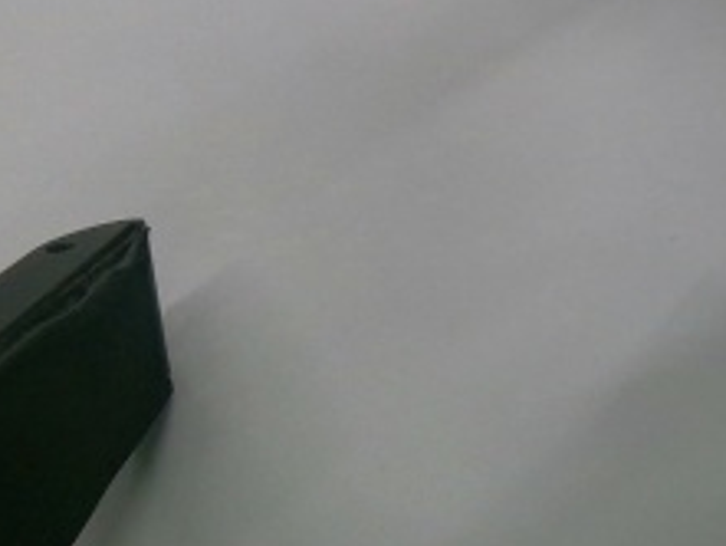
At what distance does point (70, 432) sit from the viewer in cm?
7.5

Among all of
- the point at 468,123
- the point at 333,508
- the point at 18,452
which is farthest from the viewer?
the point at 468,123

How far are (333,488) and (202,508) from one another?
17 millimetres

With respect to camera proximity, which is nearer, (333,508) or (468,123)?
(333,508)

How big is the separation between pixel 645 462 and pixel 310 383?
0.152 ft

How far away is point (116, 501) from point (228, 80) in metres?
0.067

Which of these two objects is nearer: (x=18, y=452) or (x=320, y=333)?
(x=18, y=452)

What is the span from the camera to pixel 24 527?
68 millimetres

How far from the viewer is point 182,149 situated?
11.7 cm

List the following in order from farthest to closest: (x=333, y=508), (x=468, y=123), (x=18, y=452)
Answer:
1. (x=468, y=123)
2. (x=333, y=508)
3. (x=18, y=452)

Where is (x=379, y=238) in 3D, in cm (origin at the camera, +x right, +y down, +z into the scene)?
(0.3, -0.5, 10.7)

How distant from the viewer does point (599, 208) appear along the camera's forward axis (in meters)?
0.105

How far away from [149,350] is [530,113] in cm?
6.8

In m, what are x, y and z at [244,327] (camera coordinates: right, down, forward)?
(-0.016, 0.008, 0.104)

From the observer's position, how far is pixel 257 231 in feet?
0.360

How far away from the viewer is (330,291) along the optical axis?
105 mm

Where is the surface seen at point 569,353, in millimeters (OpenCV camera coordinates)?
(29, 11, 97)

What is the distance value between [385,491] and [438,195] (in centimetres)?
4.4

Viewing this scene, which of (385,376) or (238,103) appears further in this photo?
(238,103)

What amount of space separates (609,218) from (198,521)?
71 mm

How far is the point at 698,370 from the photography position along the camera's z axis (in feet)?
0.308

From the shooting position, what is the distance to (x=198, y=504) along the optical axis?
0.095 m

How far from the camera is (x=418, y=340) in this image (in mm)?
100
